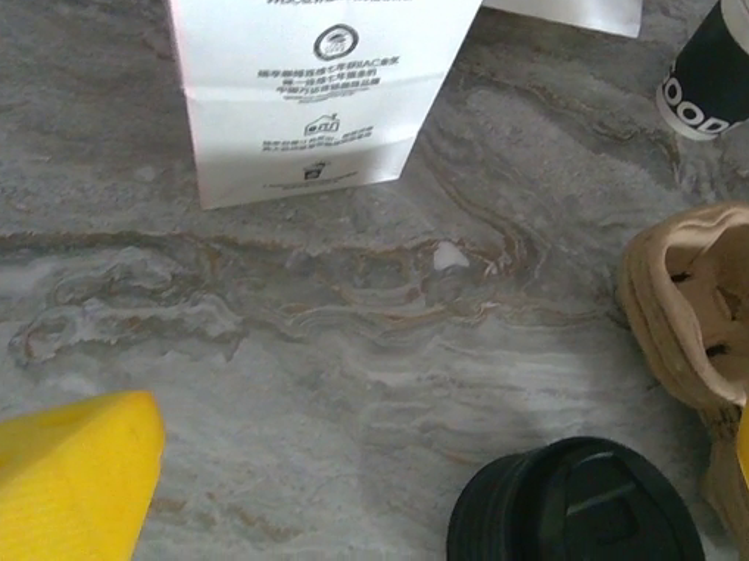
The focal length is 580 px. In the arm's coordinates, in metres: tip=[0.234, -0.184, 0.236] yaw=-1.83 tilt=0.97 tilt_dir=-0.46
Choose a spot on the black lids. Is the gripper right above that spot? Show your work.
Black lids: pixel (574, 508)
Going straight down, the gripper lands at: (325, 488)
Offset right in the image ≈ 0.092 m
Offset up in the image ≈ -0.010 m
Image right, in the arm's axes = (cos(yaw), sin(yaw)) = (cos(-1.83), sin(-1.83)) = (-0.256, -0.967)
Image up, in the arm's axes = (-sin(yaw), cos(yaw)) = (0.967, -0.256)
Move = offset right * image right + offset up * image up = 0.092 * (-0.256, -0.967) + (-0.010) * (0.967, -0.256) = (-0.033, -0.086) m
New position = tip + move = (0.234, -0.184) + (-0.033, -0.086) = (0.201, -0.270) m
Length of the move = sqrt((-0.033)^2 + (-0.086)^2) = 0.092 m
Lined up (within 0.02 m)? 0.092 >= 0.02, so no
